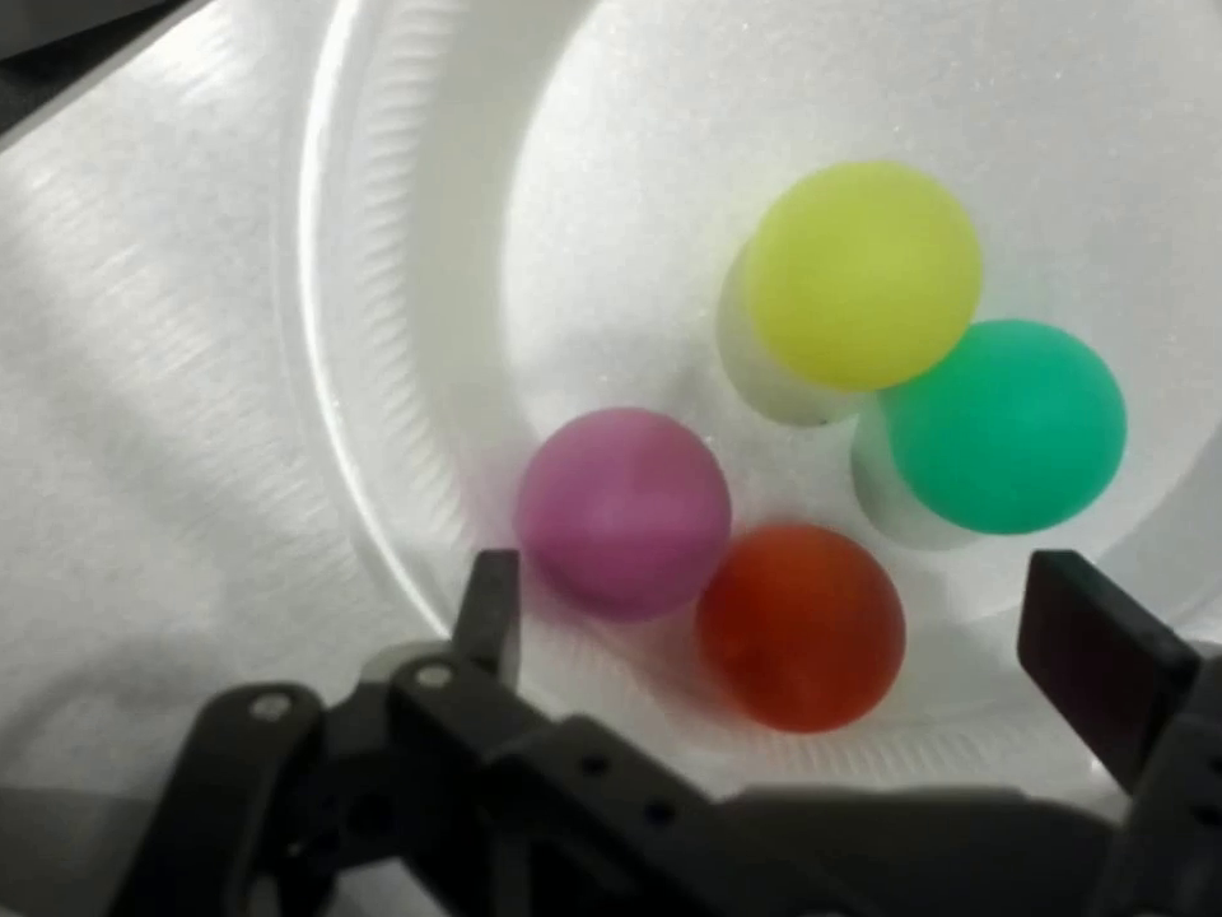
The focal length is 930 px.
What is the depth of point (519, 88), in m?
0.169
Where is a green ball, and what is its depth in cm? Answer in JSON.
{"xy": [1010, 426], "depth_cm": 15.9}
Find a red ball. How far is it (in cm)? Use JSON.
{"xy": [801, 628], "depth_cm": 16.4}
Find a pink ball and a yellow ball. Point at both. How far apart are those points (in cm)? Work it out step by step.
Pink ball: pixel (623, 515), depth ≈ 15.5 cm
Yellow ball: pixel (864, 274), depth ≈ 15.1 cm
Gap across the image ≈ 5.5 cm
Depth gap = 15.5 − 15.1 = 0.4 cm
Straight-line distance = √(gap across the image² + depth gap²) = √(5.5² + 0.4²) = 5.5 cm
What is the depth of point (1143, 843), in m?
0.079
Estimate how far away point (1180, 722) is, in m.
0.098
